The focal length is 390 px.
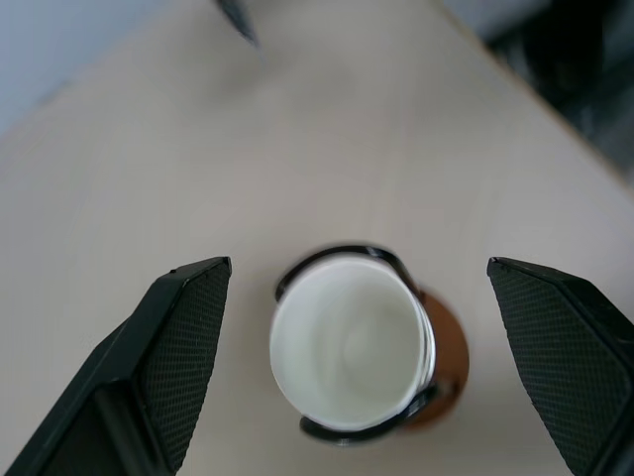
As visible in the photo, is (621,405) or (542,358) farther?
(542,358)

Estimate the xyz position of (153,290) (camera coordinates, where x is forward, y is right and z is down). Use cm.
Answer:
(7.6, -3.2, 1.0)

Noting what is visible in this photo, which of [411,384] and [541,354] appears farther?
[411,384]

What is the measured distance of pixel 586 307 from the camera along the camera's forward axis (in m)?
0.069

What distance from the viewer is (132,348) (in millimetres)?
62

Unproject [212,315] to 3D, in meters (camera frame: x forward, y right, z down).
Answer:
(0.091, -0.025, 0.018)

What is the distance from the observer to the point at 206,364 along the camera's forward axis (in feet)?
0.280

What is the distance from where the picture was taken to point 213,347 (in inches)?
3.61

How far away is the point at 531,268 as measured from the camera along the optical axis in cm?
9.0

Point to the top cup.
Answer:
(346, 348)

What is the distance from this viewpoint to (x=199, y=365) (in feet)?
0.265

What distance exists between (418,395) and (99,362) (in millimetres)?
135

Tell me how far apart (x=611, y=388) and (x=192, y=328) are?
0.074m

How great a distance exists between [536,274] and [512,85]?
0.301 meters

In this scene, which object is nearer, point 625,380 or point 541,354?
point 625,380

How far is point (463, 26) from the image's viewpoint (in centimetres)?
35.4

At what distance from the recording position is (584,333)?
6.7cm

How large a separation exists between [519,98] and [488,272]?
0.271 metres
